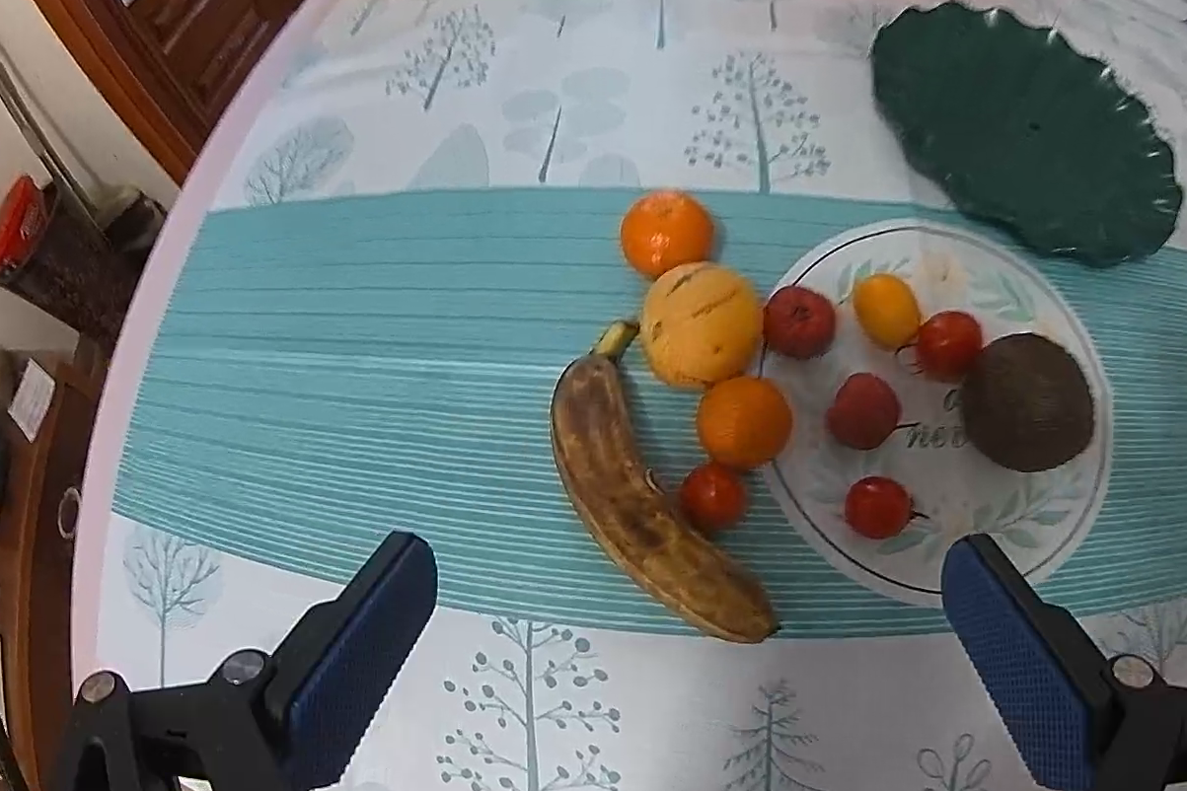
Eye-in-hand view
Prompt: From the camera's view, is the claim 'the small yellow fruit at (885, 307) is not right of the larger yellow-orange fruit at (699, 311)' mistaken?
Response: yes

Prompt: Sweeping your eyes right to left across the picture, which one do you see second, the larger yellow-orange fruit at (699, 311) or the small yellow fruit at (885, 307)?
Response: the larger yellow-orange fruit

